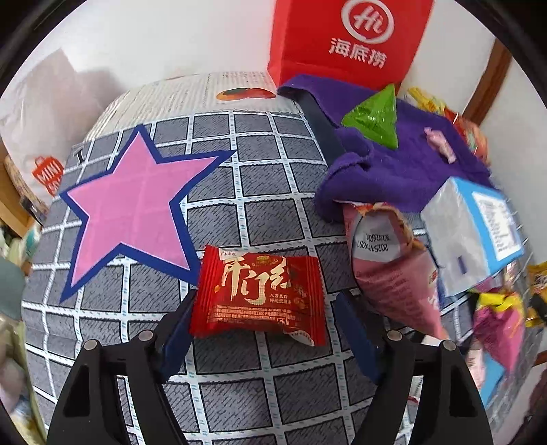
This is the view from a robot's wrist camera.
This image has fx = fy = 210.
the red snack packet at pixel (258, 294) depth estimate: 0.099m
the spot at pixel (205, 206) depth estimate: 0.145m
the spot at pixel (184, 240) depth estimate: 0.132m
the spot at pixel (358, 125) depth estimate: 0.202m
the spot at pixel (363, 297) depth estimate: 0.124m
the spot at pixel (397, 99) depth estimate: 0.243m
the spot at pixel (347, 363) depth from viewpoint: 0.104m
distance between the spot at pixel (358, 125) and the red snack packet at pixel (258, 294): 0.217m
